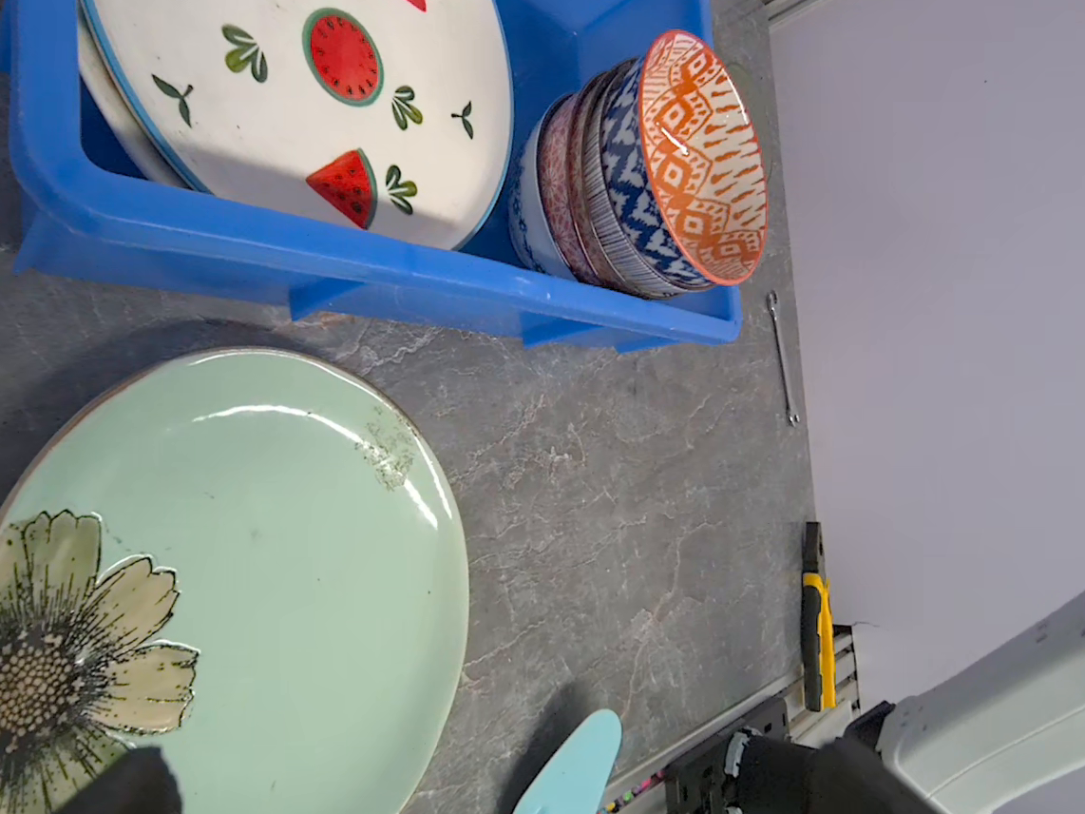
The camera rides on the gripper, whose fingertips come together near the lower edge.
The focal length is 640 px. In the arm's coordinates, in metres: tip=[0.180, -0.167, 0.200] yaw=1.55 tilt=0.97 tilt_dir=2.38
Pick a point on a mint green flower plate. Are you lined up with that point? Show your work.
Mint green flower plate: pixel (266, 610)
Spot straight below the gripper: (101, 655)
Gap right in the image ≈ 0.060 m
Gap up in the image ≈ 0.009 m
Image right, in the arm's axes = (cos(yaw), sin(yaw)) = (cos(1.55), sin(1.55)) = (0.021, 1.000)
Image up, in the arm's axes = (-sin(yaw), cos(yaw)) = (-1.000, 0.021)
Move = gap right × image right + gap up × image up = 0.060 × (0.021, 1.000) + 0.009 × (-1.000, 0.021) = (-0.008, 0.060) m
New position = tip + move = (0.180, -0.167) + (-0.008, 0.060) = (0.172, -0.107) m
Length of the move = √((-0.008)² + 0.060²) = 0.061 m
Lined up (within 0.02 m)? 0.061 ≥ 0.02, so no
